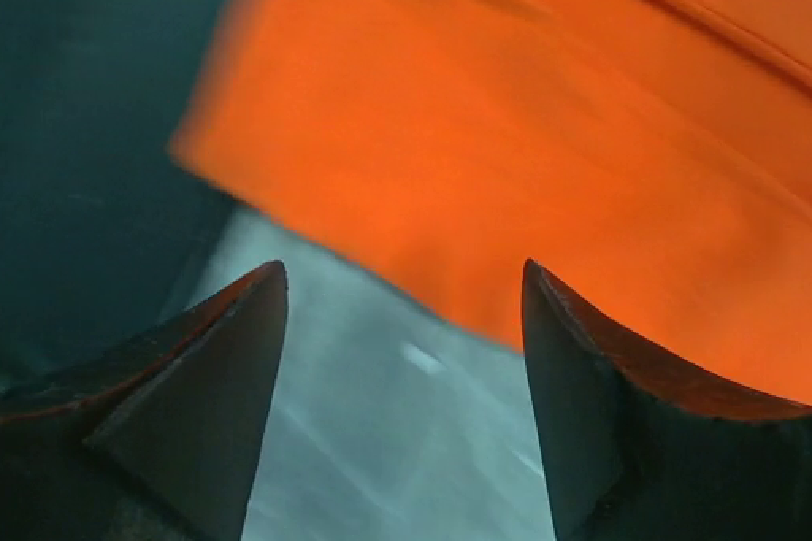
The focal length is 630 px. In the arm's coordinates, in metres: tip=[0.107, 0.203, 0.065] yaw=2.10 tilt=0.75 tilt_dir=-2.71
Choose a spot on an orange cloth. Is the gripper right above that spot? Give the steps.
Orange cloth: pixel (612, 54)
Where the gripper would land: (394, 237)
Offset right in the image ≈ 0.070 m
Offset up in the image ≈ 0.059 m
Image right, in the arm's axes = (cos(yaw), sin(yaw)) = (cos(2.10), sin(2.10)) = (-0.505, 0.863)
Image up, in the arm's axes = (-sin(yaw), cos(yaw)) = (-0.863, -0.505)
Move = offset right · image right + offset up · image up = 0.070 · (-0.505, 0.863) + 0.059 · (-0.863, -0.505) = (-0.086, 0.031) m
Goal = tip + move = (0.107, 0.203) + (-0.086, 0.031) = (0.021, 0.234) m
Distance to move = √((-0.086)² + 0.031²) = 0.091 m
Lined up (within 0.02 m)? 0.091 ≥ 0.02, so no
